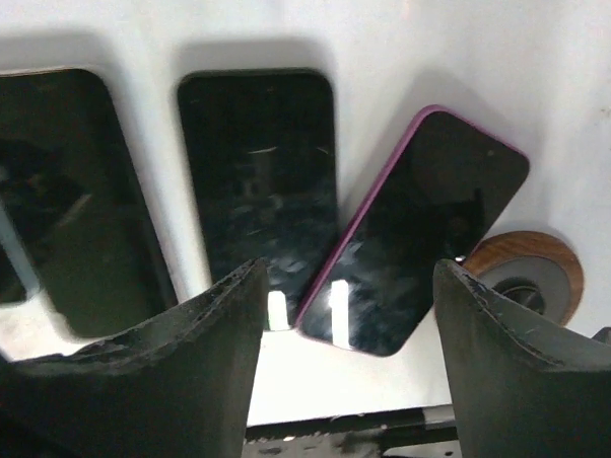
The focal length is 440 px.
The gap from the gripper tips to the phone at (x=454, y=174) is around 3.7 inches.
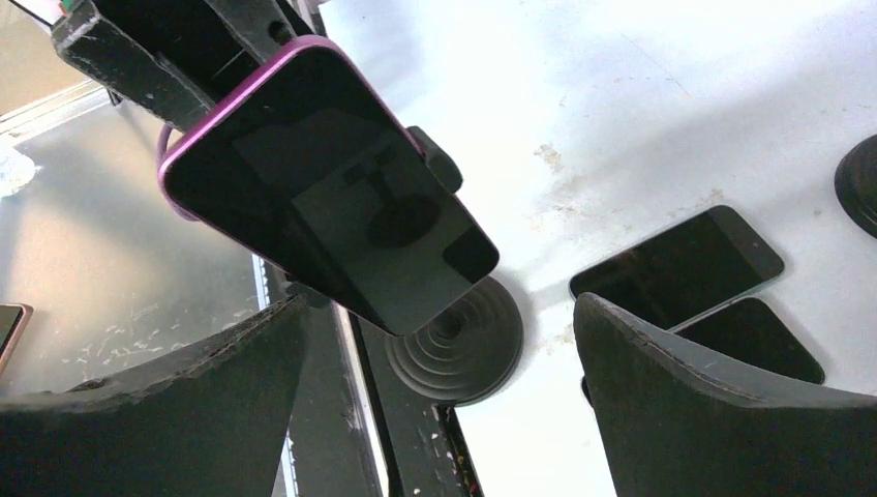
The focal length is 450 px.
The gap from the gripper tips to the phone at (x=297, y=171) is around 2.5 inches.
